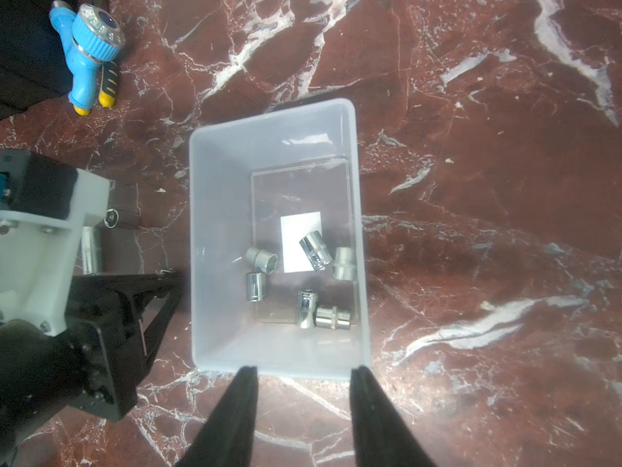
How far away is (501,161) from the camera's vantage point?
194 mm

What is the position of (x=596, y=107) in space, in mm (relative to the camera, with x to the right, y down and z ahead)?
(191, -79, 182)

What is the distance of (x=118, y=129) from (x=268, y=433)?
1.065 ft

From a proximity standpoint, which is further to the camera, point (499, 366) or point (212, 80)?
point (212, 80)

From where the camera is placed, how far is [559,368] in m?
0.180

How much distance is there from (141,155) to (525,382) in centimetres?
37.8

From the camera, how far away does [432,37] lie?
209 mm

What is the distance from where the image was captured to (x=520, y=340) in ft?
0.608

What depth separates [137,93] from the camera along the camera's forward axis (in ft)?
0.914

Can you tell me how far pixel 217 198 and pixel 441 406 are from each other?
215 mm

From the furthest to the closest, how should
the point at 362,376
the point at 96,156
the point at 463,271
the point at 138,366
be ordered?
the point at 96,156 > the point at 463,271 > the point at 138,366 > the point at 362,376

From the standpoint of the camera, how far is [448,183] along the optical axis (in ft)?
0.660

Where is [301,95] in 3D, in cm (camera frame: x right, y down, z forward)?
(-0.9, -11.5, 23.3)

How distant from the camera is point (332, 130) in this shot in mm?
178

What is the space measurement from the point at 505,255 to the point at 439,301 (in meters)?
0.053

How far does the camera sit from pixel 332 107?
15.2cm

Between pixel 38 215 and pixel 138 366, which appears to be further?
pixel 138 366

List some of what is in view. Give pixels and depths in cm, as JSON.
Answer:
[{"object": "translucent storage box", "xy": [218, 201], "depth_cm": 19.2}]
